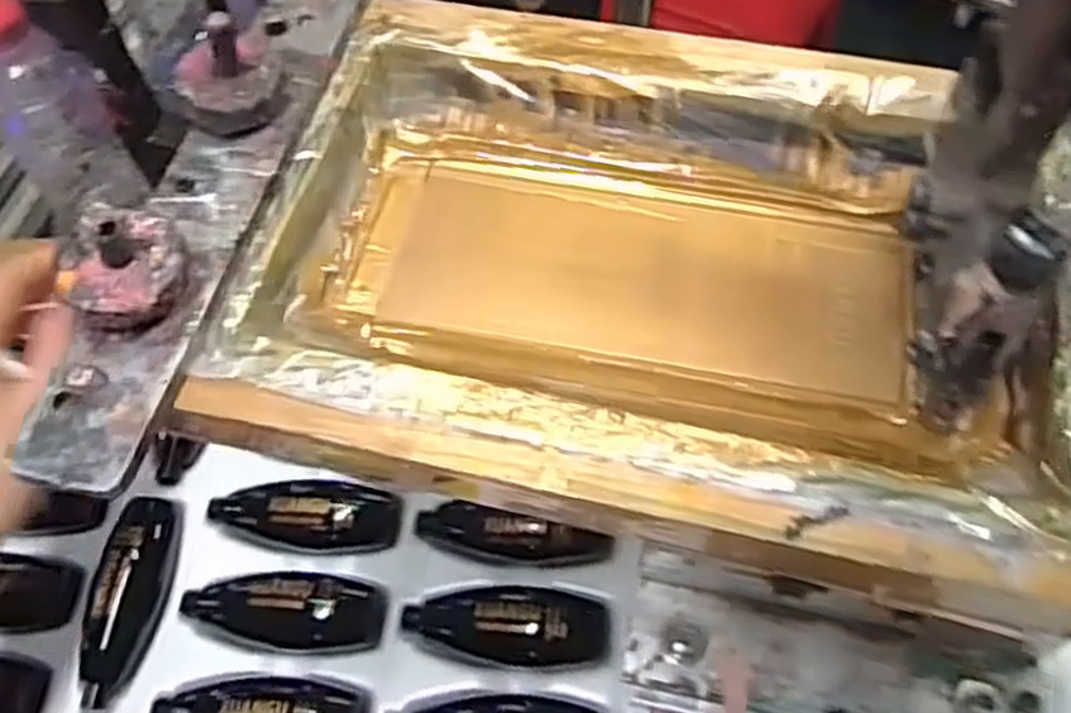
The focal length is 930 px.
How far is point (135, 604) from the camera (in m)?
0.473
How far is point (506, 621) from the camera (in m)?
0.450
